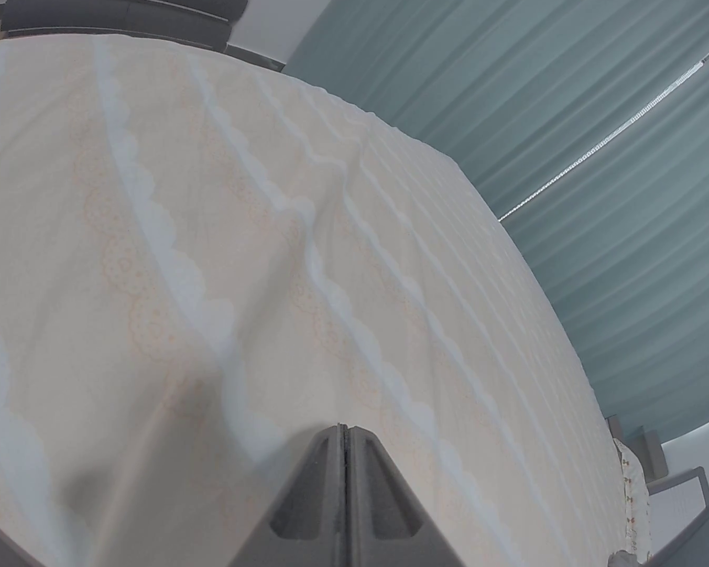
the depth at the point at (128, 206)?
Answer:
Approx. 9.1 cm.
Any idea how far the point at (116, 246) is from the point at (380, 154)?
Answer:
Approx. 34.0 cm.
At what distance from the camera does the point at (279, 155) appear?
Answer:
Approx. 18.5 cm.
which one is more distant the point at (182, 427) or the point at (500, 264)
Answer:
The point at (500, 264).
